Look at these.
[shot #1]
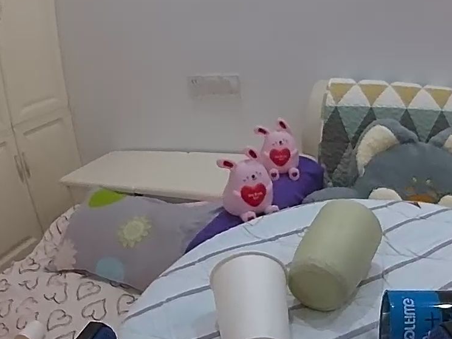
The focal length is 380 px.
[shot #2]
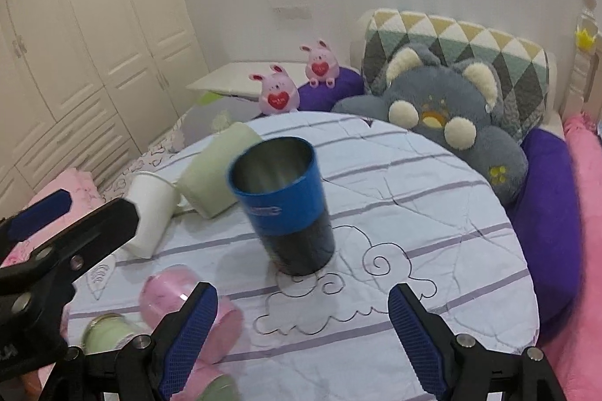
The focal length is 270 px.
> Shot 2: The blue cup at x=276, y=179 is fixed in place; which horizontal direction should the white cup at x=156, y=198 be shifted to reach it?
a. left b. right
b
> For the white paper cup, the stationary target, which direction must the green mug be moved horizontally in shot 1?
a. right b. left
b
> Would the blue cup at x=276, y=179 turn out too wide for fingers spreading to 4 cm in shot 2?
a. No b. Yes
b
